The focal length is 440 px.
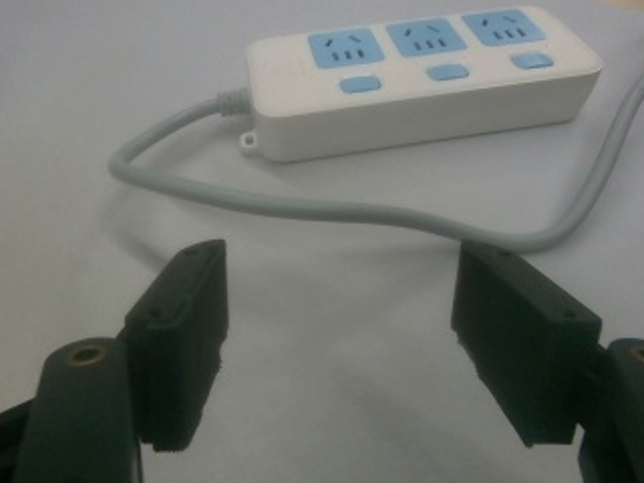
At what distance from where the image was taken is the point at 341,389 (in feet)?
0.482

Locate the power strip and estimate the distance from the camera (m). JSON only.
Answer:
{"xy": [425, 77], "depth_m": 0.206}

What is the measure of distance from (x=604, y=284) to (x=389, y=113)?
112mm

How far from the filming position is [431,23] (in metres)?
0.235

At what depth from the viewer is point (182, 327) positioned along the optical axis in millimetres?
67

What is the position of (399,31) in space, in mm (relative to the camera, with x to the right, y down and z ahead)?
(40, -110, 230)

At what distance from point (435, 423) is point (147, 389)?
10.2 centimetres

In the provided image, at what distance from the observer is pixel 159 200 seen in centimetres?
20.0

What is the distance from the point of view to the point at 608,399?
0.065m

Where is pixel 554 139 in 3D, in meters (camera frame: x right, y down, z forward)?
(0.115, -0.051, 0.221)

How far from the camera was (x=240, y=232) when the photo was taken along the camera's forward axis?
0.188 meters

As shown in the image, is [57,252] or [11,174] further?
[11,174]

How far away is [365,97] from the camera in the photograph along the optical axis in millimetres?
197

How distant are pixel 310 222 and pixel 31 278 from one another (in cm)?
11.9

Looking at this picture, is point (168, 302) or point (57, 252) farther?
point (57, 252)

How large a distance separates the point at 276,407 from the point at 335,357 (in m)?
0.026

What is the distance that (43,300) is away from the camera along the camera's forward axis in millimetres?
168

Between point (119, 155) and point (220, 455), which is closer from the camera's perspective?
point (220, 455)
